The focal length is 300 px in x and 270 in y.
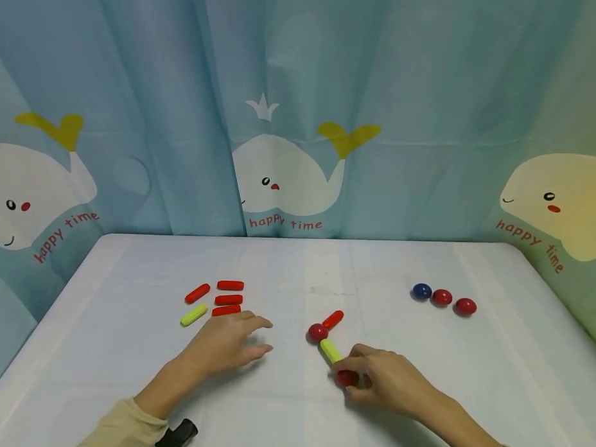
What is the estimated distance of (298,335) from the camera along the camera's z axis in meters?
0.551

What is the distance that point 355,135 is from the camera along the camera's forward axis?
21.46 inches

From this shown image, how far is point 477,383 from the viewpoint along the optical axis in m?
0.500

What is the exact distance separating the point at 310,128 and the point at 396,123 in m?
0.145

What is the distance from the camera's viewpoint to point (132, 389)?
458 millimetres

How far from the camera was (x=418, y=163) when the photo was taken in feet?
1.939

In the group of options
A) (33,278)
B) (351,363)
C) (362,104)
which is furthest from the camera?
(33,278)

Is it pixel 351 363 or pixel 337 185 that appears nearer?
pixel 351 363

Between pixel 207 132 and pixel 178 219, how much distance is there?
0.264 m

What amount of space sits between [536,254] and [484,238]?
10.8 centimetres

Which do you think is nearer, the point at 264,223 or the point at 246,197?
the point at 246,197

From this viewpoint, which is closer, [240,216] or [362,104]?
[362,104]

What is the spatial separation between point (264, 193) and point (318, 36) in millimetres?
329

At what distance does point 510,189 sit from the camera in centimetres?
69.3

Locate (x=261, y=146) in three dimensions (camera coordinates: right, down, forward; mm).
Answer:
(-67, -157, 551)

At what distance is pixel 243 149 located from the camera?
54.4 centimetres

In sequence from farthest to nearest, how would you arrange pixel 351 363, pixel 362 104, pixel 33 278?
pixel 33 278
pixel 362 104
pixel 351 363

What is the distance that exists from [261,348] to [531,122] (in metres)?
0.624

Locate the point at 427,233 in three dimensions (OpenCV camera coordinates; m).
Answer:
(0.319, 0.027, 0.773)

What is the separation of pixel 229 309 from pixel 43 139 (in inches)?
19.50

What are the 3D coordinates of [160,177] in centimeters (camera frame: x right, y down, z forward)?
(-28.6, -10.6, 61.9)

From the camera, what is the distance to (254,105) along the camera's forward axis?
1.616ft

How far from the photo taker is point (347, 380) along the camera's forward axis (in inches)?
18.82
